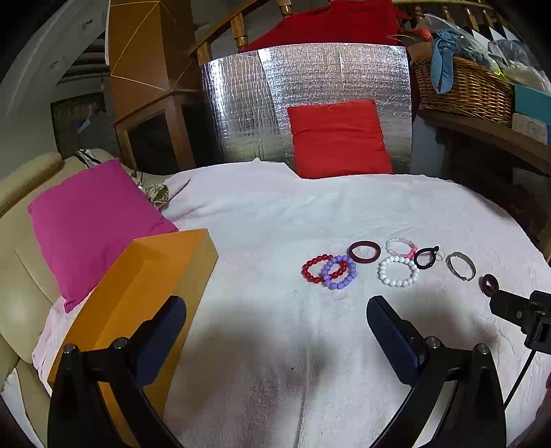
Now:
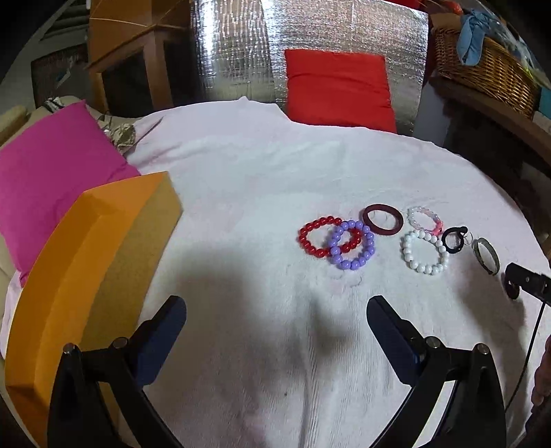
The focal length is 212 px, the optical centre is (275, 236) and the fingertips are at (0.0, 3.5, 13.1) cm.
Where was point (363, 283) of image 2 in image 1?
[347, 297]
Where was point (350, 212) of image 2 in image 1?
[340, 249]
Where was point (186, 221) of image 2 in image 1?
[220, 265]
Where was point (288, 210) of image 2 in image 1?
[295, 252]
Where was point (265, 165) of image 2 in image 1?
[278, 220]
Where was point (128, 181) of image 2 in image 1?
[171, 234]
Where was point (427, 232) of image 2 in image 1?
[401, 256]
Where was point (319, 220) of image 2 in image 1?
[316, 257]
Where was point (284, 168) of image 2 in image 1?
[293, 221]
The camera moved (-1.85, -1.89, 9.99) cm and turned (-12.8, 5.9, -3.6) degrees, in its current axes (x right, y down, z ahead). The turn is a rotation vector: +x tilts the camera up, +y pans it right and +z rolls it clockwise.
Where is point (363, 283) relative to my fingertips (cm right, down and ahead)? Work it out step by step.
In image 1: (347, 297)
Lens distortion: small
Without the rotation = (347, 297) rotated by (12.8, -5.9, 3.6) degrees = (319, 250)
Shift in x = 319 - 363 = -44 px
Pixels from centre = 319 - 275 = 44 px
Depth = (focal length × move right - pixels from centre × move ahead) / shift = (212 × (-1.85) - 44 × 9.99) / (-44) = (-392.2 - 439.56) / (-44) = -831.76 / (-44) = 18.9 cm
Right of the camera ≈ 8.5 cm
Down from the camera ≈ 4.5 cm
Offset = (right, down, depth) - fingertips = (8.5, 4.5, 18.9) - (0.0, 3.5, 13.1) = (8.5, 1.0, 5.8) cm
Would the fingertips close on that exact spot? no
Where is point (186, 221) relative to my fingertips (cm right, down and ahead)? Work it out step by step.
In image 1: (220, 265)
Lens distortion: too large to triangulate
Depth ≈ 25.5 cm
Right of the camera ≈ -11.4 cm
Down from the camera ≈ -2.0 cm
Offset = (right, down, depth) - fingertips = (-11.4, -2.0, 25.5) - (0.0, 3.5, 13.1) = (-11.4, -5.5, 12.4) cm
Would the fingertips close on that exact spot? no
